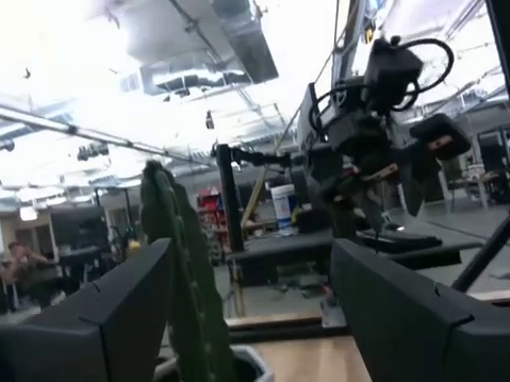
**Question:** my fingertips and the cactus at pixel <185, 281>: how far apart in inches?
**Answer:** 9.6 inches

